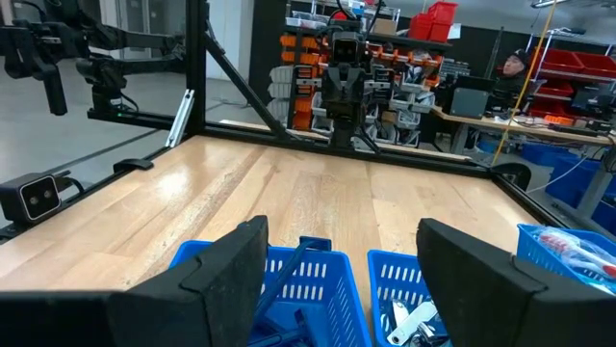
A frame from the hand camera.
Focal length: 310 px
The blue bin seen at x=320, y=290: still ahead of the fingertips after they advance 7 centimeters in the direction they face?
Yep.
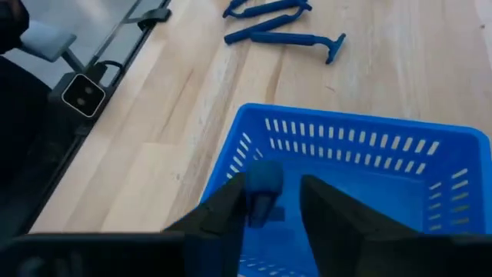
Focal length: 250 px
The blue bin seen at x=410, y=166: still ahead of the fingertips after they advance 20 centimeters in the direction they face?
Nope.
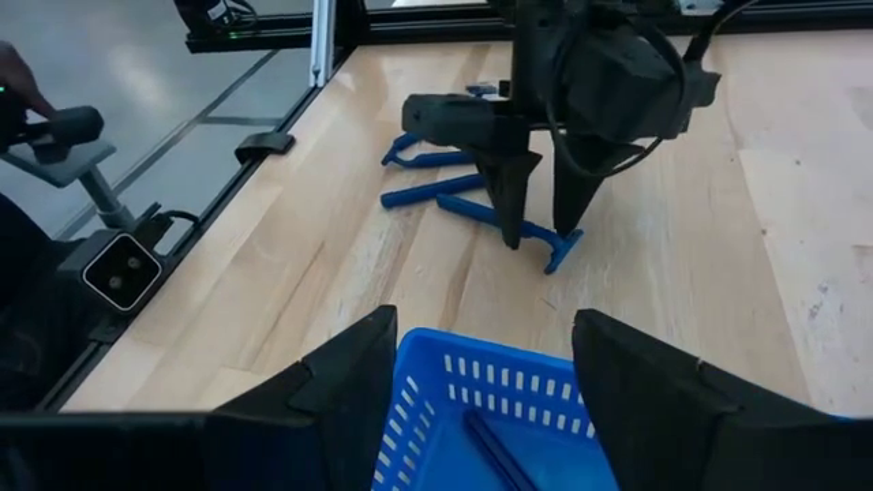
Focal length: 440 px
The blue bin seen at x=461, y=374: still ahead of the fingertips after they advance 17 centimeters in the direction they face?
Nope.
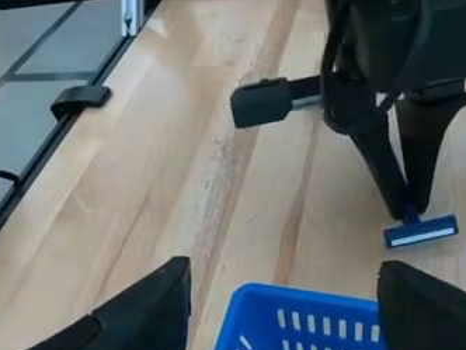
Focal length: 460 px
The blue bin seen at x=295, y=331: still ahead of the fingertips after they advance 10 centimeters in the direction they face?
Nope.
